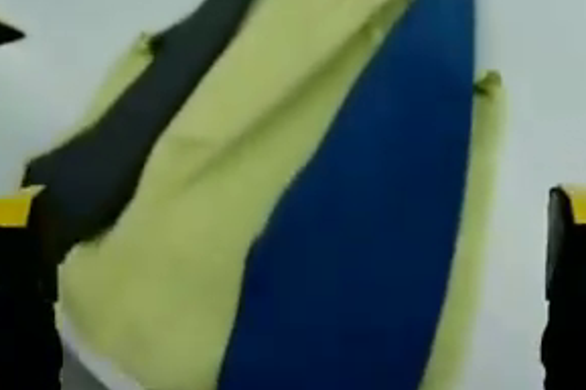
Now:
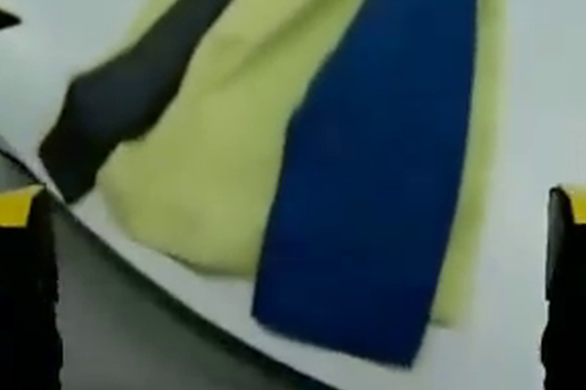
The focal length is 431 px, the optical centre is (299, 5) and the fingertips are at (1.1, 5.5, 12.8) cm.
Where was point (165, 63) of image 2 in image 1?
[126, 151]
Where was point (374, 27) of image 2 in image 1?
[355, 130]
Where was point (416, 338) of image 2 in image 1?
out of view
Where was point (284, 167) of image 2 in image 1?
[244, 296]
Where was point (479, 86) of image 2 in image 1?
[468, 212]
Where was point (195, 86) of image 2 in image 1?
[154, 187]
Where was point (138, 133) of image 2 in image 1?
[95, 233]
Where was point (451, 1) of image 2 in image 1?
[442, 101]
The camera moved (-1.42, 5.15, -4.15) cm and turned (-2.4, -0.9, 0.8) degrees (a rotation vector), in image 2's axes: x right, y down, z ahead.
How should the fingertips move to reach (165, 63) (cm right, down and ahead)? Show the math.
Match in image 1: (126, 151)
Lens distortion: too large to triangulate
Estimated depth ≈ 33.1 cm
Right of the camera ≈ -10.7 cm
Down from the camera ≈ 4.7 cm
From the fingertips = (right, down, depth) - fingertips = (-10.7, 4.7, 33.1) - (1.1, 5.5, 12.8) = (-11.8, -0.8, 20.3) cm
Is that point where the fingertips would close? no
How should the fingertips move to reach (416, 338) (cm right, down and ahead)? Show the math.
Match in image 1: out of view, so can't triangulate
Estimated depth ≈ 14.2 cm
Right of the camera ≈ 5.2 cm
Down from the camera ≈ 14.6 cm
From the fingertips = (right, down, depth) - fingertips = (5.2, 14.6, 14.2) - (1.1, 5.5, 12.8) = (4.1, 9.1, 1.4) cm
Is that point where the fingertips would close? no
